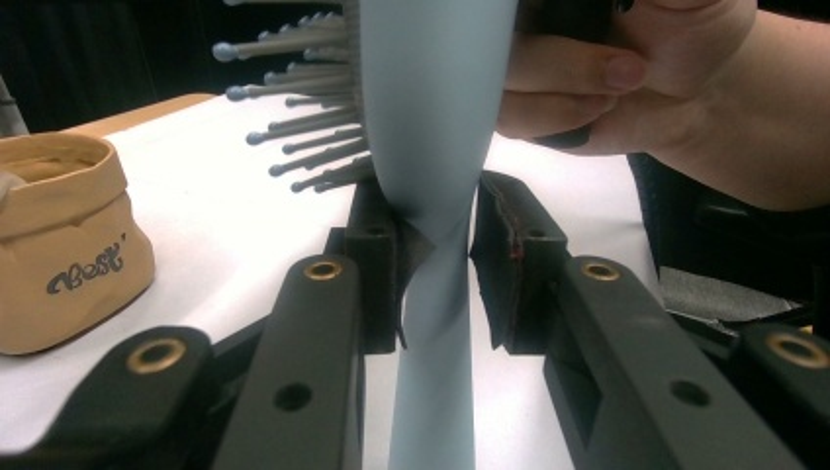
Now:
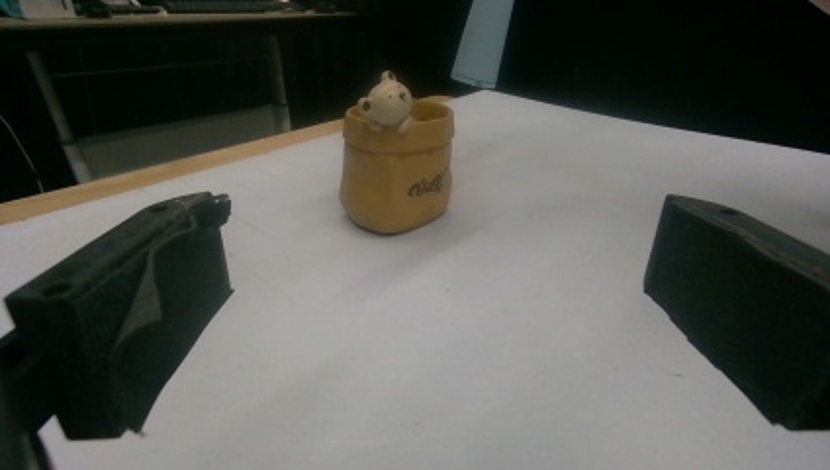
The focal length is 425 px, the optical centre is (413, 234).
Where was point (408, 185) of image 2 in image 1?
[42, 281]
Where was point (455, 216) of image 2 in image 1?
[164, 290]
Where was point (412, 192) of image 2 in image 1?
[56, 288]
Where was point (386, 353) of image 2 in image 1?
out of view
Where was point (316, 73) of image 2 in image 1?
[59, 59]
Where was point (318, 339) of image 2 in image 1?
out of view
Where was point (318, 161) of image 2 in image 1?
out of view
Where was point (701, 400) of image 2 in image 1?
out of view
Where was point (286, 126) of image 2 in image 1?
[23, 131]
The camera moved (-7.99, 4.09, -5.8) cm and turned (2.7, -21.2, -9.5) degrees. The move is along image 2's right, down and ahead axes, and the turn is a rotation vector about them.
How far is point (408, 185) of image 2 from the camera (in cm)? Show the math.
Same point in image 1: (42, 281)
Lens distortion: small
Without the rotation = (42, 281) rotated by (-2.7, 21.2, 9.5) degrees = (255, 252)
Disparity in x = 255 - 408 = -153 px
Pixels from centre = 255 - 413 = -158 px
Depth = (focal length * move right - pixels from centre * move ahead) / disparity = (425 * (-7.99) - (-158) * (-5.8)) / (-153) = (-3395.75 - 916.4) / (-153) = -4312.15 / (-153) = 28.2 cm
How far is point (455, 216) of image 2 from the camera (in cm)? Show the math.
Same point in image 1: (164, 290)
Lens distortion: small
Without the rotation = (164, 290) rotated by (-2.7, 21.2, 9.5) degrees = (337, 277)
Disparity in x = 337 - 455 = -118 px
Pixels from centre = 337 - 413 = -76 px
Depth = (focal length * move right - pixels from centre * move ahead) / disparity = (425 * (-7.99) - (-76) * (-5.8)) / (-118) = (-3395.75 - 440.8) / (-118) = -3836.55 / (-118) = 32.5 cm
